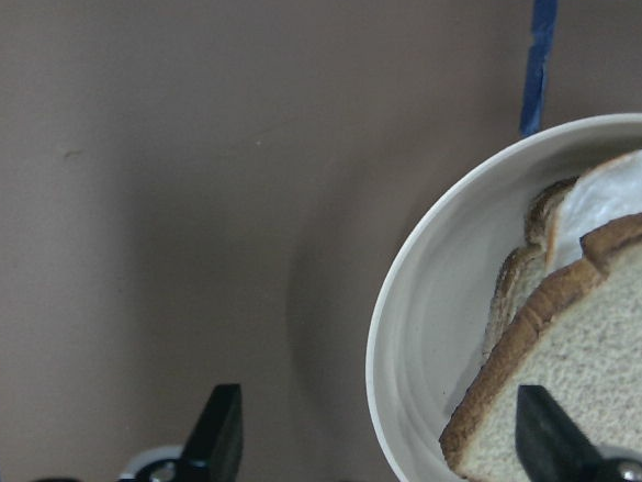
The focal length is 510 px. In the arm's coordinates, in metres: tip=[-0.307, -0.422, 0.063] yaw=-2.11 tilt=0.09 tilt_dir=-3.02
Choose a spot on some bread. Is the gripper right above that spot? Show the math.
Bread: at (595, 336)
Where the gripper would land: (355, 318)
Error right in the image ≈ 0.087 m
Error up in the image ≈ 0.007 m (measured in the arm's xy plane; from this camera angle, the point appears below the landing spot)
Image right, in the arm's axes = (cos(yaw), sin(yaw)) = (cos(-2.11), sin(-2.11)) = (-0.513, -0.858)
Image up, in the arm's axes = (-sin(yaw), cos(yaw)) = (0.858, -0.513)
Move = error right × image right + error up × image up = 0.087 × (-0.513, -0.858) + 0.007 × (0.858, -0.513) = (-0.039, -0.078) m
Goal = tip + move = (-0.307, -0.422) + (-0.039, -0.078) = (-0.346, -0.500) m
Length of the move = √((-0.039)² + (-0.078)²) = 0.087 m
Lined up (within 0.02 m)? 0.087 ≥ 0.02, so no
